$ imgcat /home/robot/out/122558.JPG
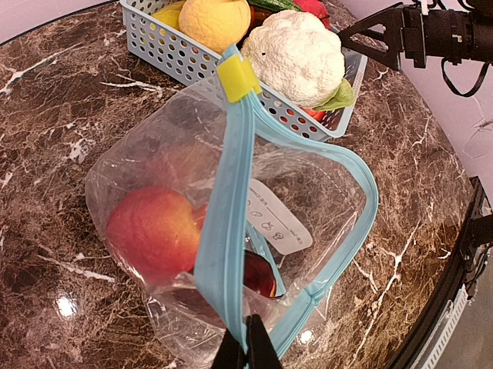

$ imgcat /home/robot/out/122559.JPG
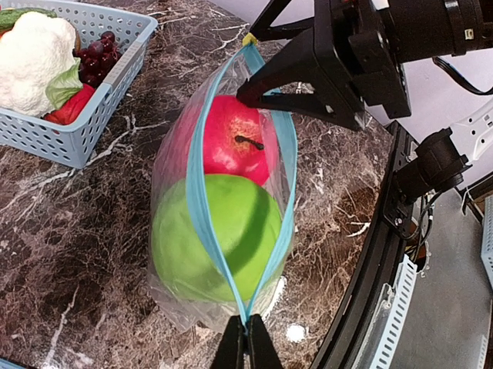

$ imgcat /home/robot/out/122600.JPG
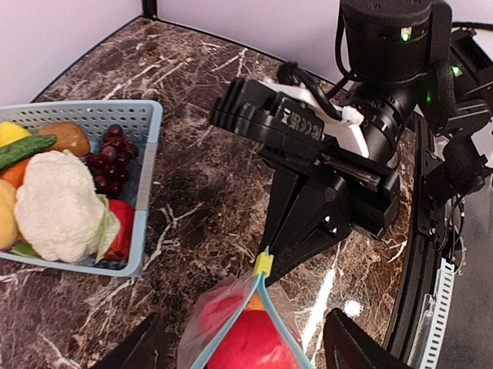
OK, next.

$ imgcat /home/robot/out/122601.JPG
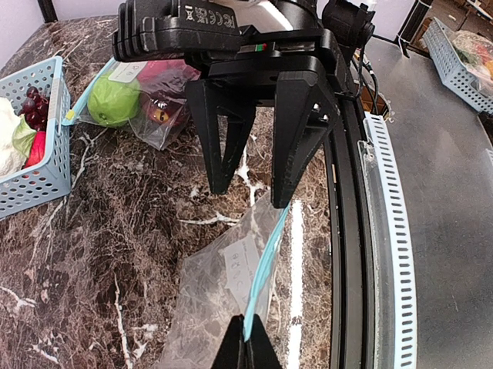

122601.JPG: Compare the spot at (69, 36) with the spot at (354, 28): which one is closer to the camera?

The spot at (354, 28).

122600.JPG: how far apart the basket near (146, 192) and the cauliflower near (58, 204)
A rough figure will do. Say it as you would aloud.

Nine centimetres.

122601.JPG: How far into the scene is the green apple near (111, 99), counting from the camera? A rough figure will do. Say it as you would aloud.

Twenty-nine centimetres.

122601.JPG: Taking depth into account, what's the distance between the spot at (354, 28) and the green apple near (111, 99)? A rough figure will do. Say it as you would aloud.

Thirty-seven centimetres.

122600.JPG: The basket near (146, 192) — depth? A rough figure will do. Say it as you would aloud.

Twenty-five centimetres.

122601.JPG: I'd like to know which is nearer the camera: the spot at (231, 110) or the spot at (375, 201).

The spot at (231, 110).

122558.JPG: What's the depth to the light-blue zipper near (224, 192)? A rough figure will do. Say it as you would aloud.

Seven centimetres.

